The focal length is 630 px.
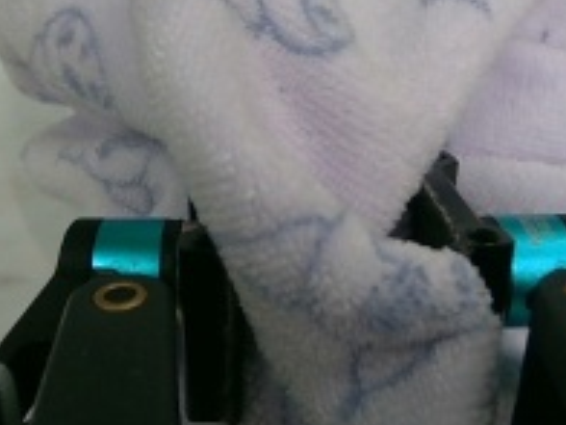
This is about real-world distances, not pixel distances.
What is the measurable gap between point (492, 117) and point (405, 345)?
97 millimetres

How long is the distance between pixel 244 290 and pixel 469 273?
0.097 ft

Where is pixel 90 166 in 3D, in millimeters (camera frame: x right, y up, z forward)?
(-46, 11, 149)

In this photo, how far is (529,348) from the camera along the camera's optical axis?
76 millimetres

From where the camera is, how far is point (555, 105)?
163 millimetres

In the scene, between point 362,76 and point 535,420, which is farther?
point 362,76

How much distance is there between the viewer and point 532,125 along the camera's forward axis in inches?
6.40

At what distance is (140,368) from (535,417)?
0.046m

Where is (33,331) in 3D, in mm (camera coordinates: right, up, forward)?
(-31, -15, 77)

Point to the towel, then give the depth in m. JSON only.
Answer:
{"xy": [319, 258], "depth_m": 0.081}

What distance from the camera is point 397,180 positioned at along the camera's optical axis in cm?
9.7

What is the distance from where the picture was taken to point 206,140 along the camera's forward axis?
8.6cm

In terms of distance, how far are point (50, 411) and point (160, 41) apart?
0.177 feet

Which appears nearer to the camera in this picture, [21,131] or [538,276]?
[538,276]

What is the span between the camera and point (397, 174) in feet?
0.317

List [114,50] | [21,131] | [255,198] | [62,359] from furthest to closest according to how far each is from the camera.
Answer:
[21,131] → [114,50] → [255,198] → [62,359]

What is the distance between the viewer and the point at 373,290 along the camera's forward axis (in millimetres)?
80

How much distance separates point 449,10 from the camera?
4.21 inches
